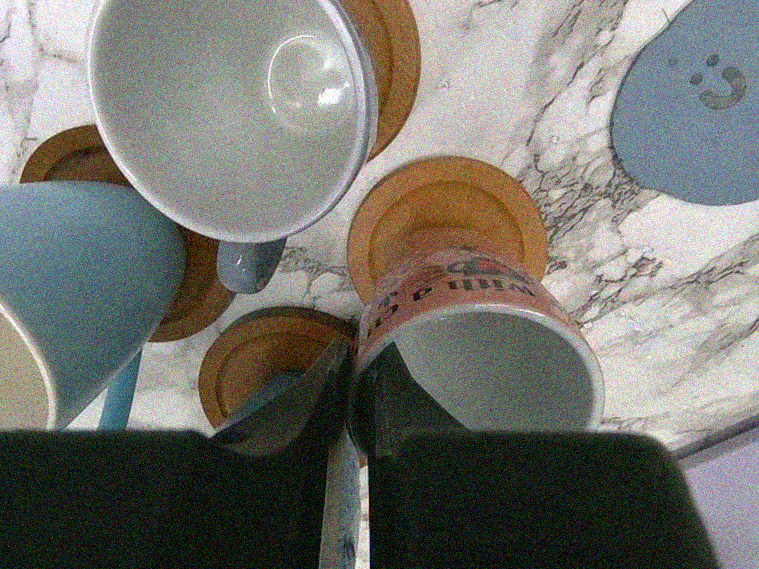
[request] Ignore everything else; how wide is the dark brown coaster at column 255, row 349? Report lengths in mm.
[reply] About 37 mm.
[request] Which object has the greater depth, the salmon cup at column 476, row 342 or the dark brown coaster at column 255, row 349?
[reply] The dark brown coaster is farther.
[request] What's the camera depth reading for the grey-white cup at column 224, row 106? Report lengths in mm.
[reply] Roughly 153 mm from the viewpoint.
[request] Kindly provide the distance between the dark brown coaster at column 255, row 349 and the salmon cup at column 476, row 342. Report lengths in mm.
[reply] About 121 mm.
